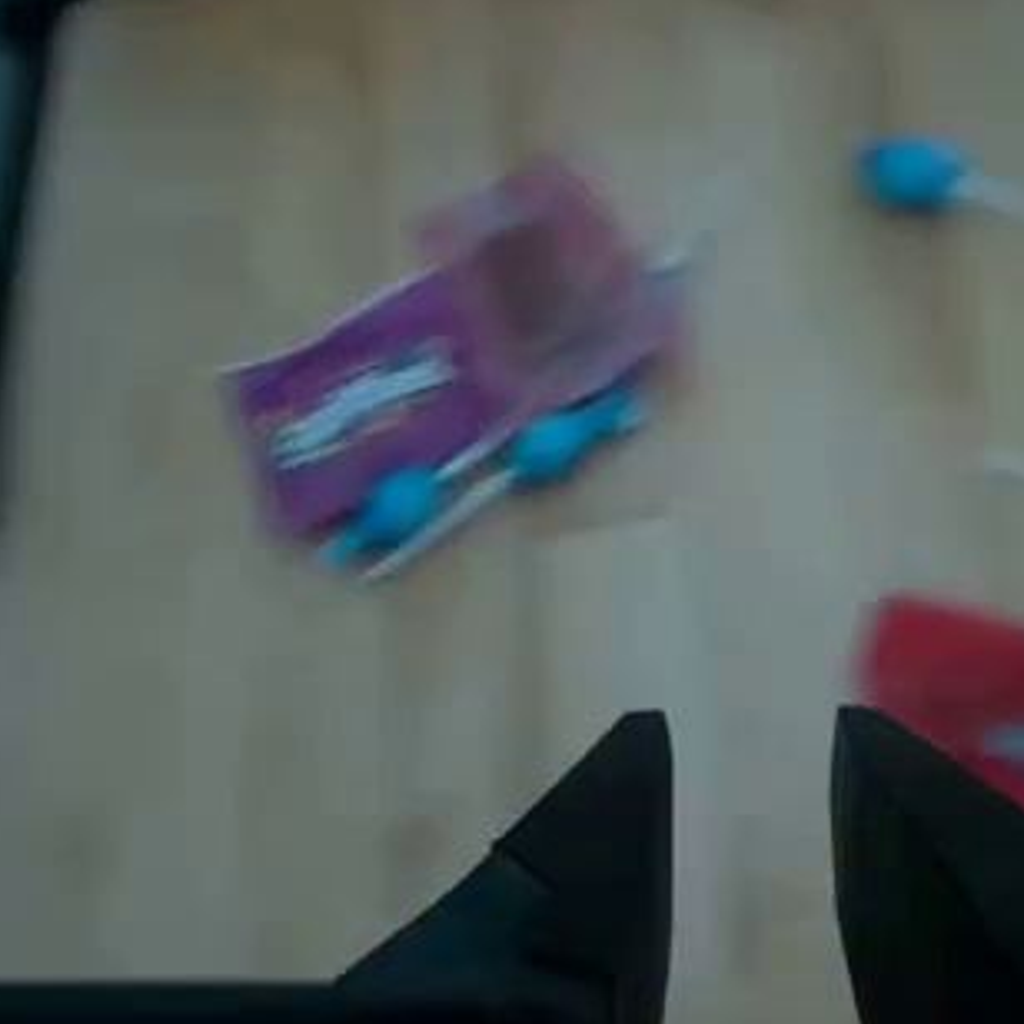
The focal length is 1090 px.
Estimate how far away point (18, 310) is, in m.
0.41
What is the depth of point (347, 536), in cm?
33.0
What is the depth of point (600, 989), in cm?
6.0
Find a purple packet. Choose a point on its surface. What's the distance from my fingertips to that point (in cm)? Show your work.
Where the fingertips would meet: pixel (729, 756), depth ≈ 10.9 cm
Purple packet: pixel (364, 407), depth ≈ 34.5 cm
Ahead = object depth - fingertip depth = 34.5 - 10.9 = 23.6 cm
Right of the fingertips ≈ -9.3 cm
Down from the fingertips ≈ -7.1 cm
Distance = sqrt(ahead^2 + right^2 + down^2) = sqrt(23.6^2 + (-9.3)^2 + (-7.1)^2) = 26.3 cm
